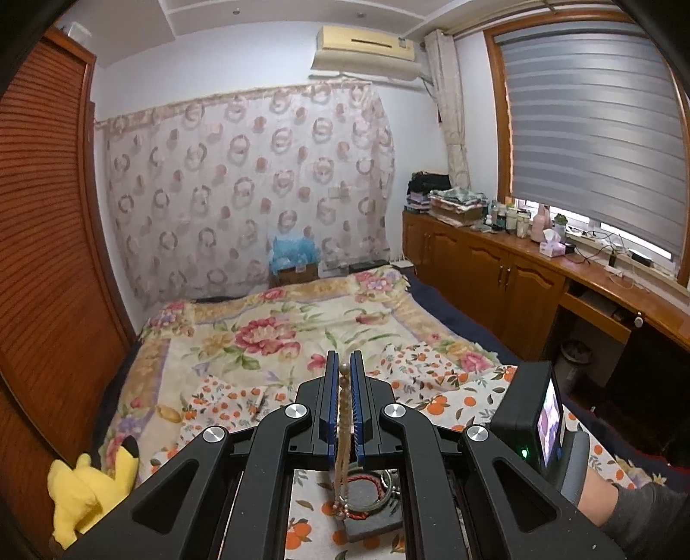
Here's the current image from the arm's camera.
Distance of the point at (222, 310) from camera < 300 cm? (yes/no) Yes.
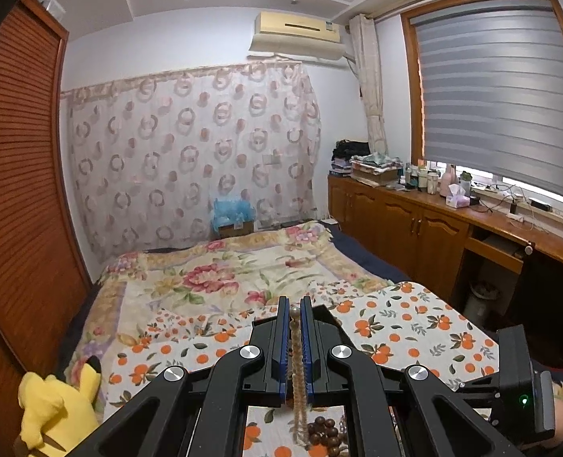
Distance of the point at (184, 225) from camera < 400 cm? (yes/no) Yes.
